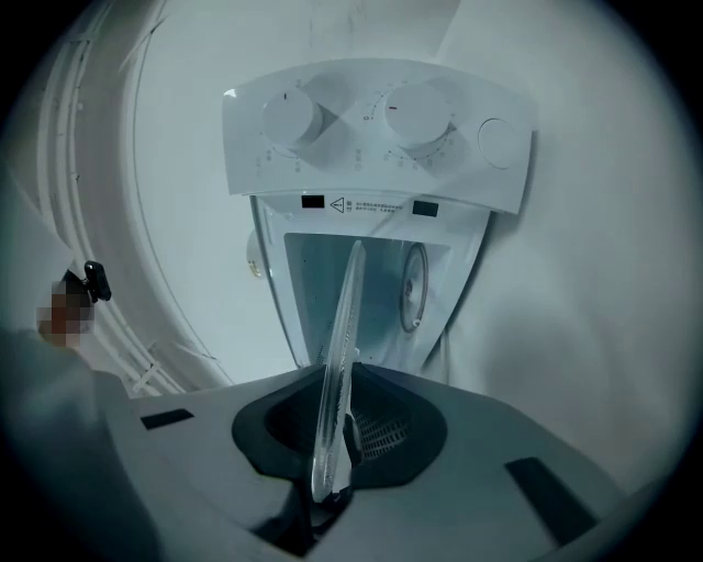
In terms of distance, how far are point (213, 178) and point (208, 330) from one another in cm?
95.0

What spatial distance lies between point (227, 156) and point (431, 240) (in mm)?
195

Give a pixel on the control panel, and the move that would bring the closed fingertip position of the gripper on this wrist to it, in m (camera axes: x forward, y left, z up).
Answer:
(380, 137), offset (-0.023, -0.025, 0.143)

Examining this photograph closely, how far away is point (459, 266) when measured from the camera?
15.7 centimetres

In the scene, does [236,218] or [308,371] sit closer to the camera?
[308,371]

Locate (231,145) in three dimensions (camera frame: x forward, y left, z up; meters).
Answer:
(0.092, 0.094, 0.108)

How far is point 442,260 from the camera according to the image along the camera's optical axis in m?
0.17

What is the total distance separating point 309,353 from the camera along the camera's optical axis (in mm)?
293

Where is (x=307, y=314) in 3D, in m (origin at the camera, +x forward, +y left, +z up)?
(0.263, 0.072, -0.054)

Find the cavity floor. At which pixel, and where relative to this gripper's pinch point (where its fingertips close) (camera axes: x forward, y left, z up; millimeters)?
[413,288], offset (203, -129, 40)

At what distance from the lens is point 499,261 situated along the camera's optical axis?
5.26 inches

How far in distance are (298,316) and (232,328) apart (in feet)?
2.59

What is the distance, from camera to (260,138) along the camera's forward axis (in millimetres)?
89

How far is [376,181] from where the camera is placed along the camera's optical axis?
10.4 centimetres

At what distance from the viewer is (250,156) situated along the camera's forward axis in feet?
0.32

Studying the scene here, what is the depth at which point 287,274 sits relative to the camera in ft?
0.64

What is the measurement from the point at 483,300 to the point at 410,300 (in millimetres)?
173

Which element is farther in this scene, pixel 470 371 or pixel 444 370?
pixel 444 370

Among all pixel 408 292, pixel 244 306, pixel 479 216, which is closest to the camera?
pixel 479 216
